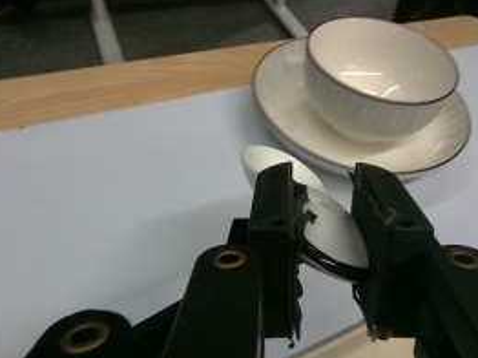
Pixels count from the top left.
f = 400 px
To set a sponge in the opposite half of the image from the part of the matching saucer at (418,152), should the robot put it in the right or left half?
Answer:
Left.
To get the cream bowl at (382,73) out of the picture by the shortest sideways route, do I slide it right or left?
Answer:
Right.
